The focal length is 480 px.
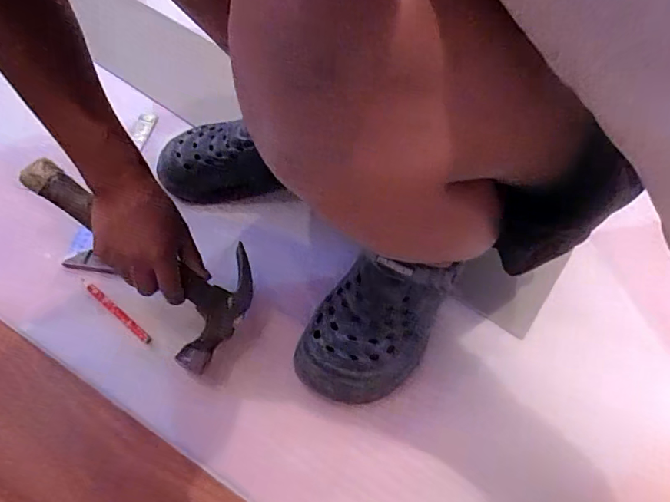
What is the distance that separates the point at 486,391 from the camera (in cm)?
55.2

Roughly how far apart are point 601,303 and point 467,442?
0.280 meters

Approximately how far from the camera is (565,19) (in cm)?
15.1

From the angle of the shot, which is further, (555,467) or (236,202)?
(236,202)

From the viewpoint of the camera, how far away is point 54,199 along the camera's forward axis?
1.689ft

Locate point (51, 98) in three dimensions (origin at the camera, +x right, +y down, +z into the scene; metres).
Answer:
(-0.259, -0.140, 0.444)

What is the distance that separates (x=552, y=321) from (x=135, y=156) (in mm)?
532

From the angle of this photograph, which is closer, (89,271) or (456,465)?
(456,465)

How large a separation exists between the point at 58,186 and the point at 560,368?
60.5cm

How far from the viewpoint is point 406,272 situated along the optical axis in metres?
0.528

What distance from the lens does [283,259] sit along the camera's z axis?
644 mm

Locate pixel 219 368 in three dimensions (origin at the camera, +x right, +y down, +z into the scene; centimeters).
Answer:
(-13.0, 13.2, 54.5)

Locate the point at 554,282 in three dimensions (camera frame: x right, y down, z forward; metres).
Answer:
(0.292, 0.043, 0.646)

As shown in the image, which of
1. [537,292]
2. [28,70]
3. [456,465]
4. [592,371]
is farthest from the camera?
[537,292]

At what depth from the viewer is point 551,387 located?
0.564 metres

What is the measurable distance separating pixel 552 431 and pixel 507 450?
0.191 ft

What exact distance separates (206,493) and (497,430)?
308mm

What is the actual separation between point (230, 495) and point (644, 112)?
18.60 inches

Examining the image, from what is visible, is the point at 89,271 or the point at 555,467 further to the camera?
the point at 89,271

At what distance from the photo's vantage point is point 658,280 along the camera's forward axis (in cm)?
65.7

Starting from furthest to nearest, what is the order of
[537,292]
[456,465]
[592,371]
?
[537,292]
[592,371]
[456,465]

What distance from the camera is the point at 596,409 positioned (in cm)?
54.8

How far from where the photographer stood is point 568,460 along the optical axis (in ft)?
1.656
